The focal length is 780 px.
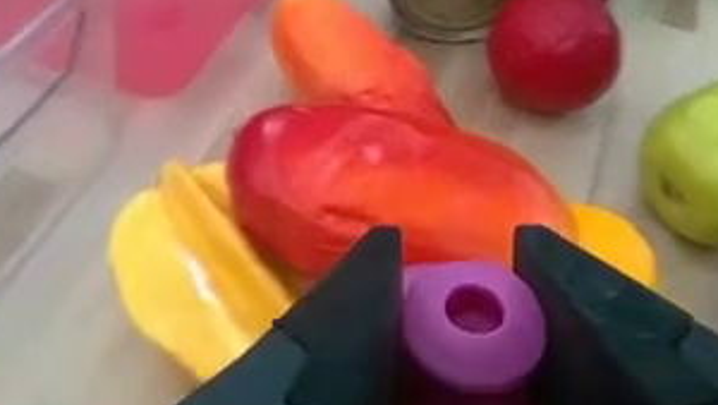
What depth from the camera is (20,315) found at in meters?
0.308

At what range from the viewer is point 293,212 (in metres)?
0.238

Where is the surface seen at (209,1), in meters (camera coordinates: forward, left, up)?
(0.379, 0.074, 0.100)

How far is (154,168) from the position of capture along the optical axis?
0.360 metres

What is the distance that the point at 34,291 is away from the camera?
0.316 meters

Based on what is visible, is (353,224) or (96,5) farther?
(96,5)

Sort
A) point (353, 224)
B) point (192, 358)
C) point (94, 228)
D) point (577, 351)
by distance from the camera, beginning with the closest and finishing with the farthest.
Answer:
1. point (577, 351)
2. point (353, 224)
3. point (192, 358)
4. point (94, 228)

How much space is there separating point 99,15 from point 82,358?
0.132 meters

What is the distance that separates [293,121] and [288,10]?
130 millimetres

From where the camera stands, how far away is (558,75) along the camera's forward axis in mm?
367

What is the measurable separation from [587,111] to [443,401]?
0.347 metres

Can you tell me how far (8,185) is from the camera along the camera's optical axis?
13.66 inches

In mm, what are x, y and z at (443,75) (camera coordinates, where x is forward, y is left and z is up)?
(415, -46, 69)

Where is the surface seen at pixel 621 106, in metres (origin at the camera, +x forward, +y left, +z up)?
(0.411, -0.142, 0.052)

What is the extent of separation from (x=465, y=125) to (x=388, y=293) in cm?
31.7

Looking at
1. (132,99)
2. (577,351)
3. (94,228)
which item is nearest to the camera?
(577,351)

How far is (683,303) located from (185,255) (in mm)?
211

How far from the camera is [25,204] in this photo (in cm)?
34.1

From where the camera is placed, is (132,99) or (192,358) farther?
(132,99)

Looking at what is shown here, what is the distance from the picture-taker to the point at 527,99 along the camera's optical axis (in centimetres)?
38.5

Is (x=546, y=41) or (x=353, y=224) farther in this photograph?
(x=546, y=41)

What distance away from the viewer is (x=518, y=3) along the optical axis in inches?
14.79
